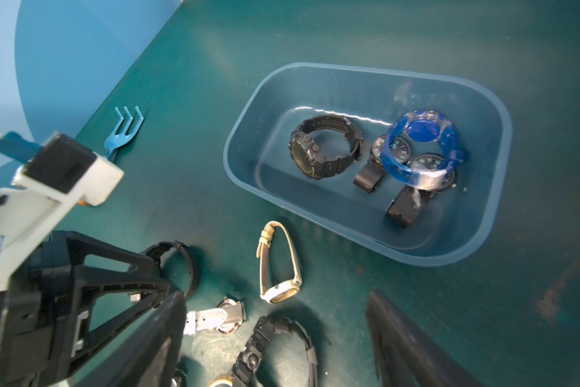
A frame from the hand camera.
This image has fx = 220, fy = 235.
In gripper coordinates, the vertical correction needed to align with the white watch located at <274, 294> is 4 inches down.
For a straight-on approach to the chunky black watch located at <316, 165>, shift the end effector 2 inches right and 0 inches up.
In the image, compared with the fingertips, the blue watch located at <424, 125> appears higher.
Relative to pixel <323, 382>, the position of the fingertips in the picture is higher.
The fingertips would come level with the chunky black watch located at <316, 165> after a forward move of 6 inches.
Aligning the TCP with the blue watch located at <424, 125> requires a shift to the right.
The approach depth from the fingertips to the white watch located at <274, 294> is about 3 inches.
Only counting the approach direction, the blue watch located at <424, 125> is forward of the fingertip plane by 7 inches.
